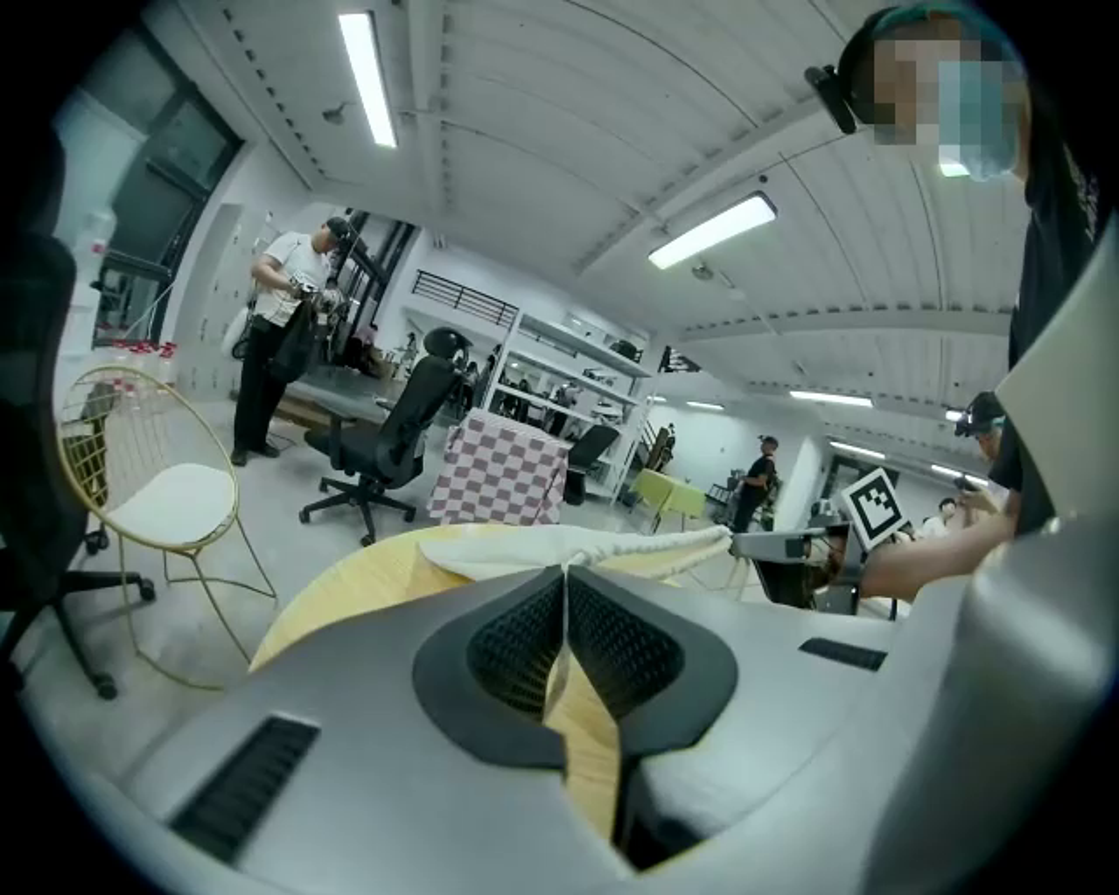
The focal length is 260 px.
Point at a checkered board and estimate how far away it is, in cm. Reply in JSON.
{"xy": [502, 471], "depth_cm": 146.1}
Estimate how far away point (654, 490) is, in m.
3.134
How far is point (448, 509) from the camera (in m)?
1.397
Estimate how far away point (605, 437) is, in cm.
191.0
